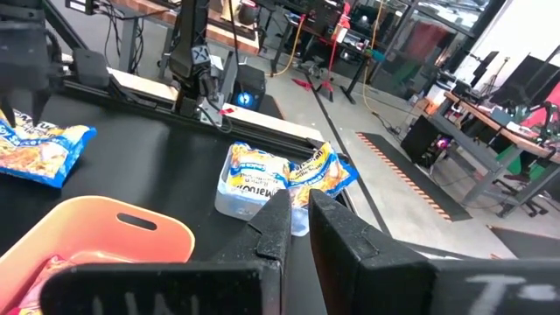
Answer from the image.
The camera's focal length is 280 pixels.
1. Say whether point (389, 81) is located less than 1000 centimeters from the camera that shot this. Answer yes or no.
yes
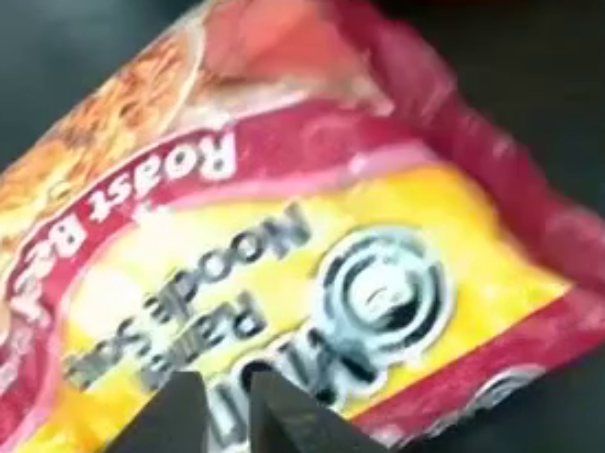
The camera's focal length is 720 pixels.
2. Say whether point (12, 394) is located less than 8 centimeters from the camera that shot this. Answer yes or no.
no
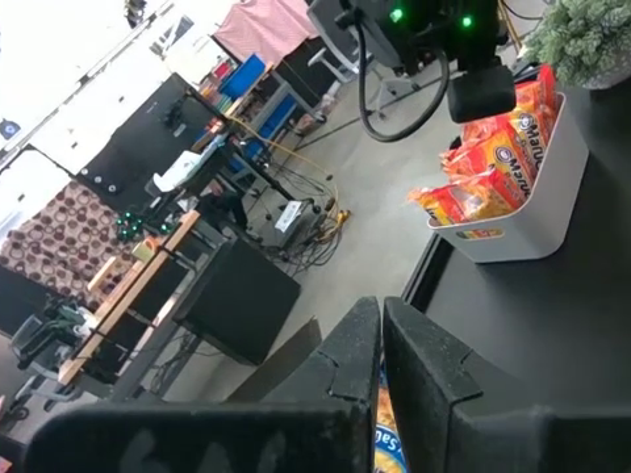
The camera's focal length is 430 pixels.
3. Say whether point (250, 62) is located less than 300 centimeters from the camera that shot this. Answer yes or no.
no
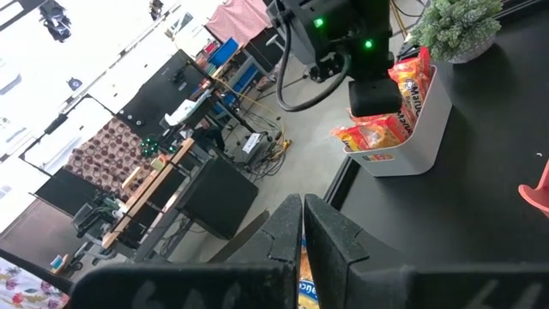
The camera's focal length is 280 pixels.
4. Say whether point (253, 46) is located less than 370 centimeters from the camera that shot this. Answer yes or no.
no
